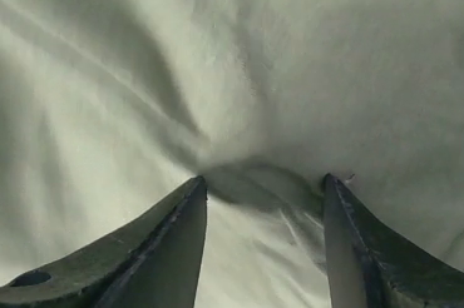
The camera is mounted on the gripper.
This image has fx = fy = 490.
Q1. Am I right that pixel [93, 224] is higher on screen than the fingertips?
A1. No.

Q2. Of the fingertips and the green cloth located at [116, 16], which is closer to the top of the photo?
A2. The green cloth located at [116, 16] is nearer the top of the photo than the fingertips.

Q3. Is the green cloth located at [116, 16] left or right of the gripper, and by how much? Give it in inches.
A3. About 1.7 inches left.

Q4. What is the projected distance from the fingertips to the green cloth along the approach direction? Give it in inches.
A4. About 1.3 inches along the axis.

